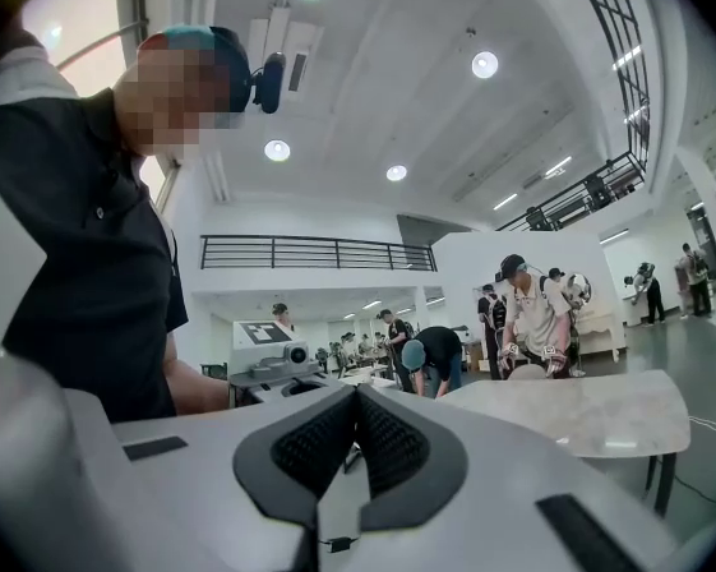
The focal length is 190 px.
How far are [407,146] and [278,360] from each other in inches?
240.65

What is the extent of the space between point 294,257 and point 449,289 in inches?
171.96

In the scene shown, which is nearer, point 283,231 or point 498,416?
point 498,416

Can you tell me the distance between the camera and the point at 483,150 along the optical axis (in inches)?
181.00

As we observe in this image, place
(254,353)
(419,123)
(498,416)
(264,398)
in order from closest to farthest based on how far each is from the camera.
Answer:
(264,398), (254,353), (498,416), (419,123)

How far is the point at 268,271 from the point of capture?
4061mm

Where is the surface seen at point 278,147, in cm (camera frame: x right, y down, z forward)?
(-165.6, -290.2, 338.6)

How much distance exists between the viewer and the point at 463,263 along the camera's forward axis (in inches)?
188.14

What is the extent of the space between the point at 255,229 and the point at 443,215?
20.977 ft

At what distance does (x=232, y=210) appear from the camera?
13.865 feet

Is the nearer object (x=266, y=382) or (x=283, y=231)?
(x=266, y=382)

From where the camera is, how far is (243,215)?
429.2 centimetres

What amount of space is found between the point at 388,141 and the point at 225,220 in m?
4.650

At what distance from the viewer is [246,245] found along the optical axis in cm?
412.4

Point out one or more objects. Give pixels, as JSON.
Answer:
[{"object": "table", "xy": [577, 414]}]

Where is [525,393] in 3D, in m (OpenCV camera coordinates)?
(0.893, 0.572, 0.741)

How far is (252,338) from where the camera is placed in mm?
200

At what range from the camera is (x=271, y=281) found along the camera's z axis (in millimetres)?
4030
